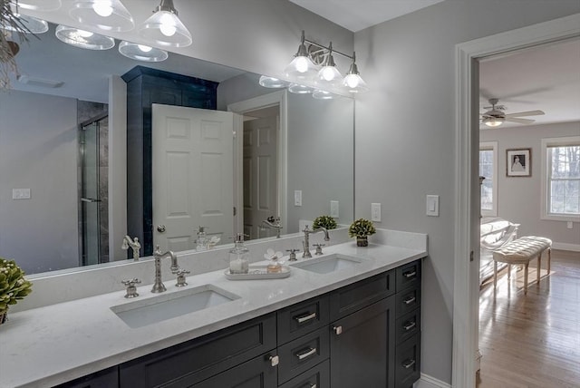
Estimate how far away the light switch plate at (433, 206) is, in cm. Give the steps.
Endpoints: (432, 194), (432, 216)
True size ≈ 13.3 cm
Apparent size = 216 - 194 = 22 px
Focal length ≈ 360 px
Distance from the camera = focal length · true size / apparent size = 360 · 13.3 / 22 = 217.6 cm
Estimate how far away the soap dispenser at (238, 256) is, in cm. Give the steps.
Endpoints: (239, 233), (238, 273)
True size ≈ 19.4 cm
Apparent size = √((239 - 238)² + (273 - 233)²) = 40 px
Distance from the camera = focal length · true size / apparent size = 360 · 19.4 / 40 = 174.6 cm
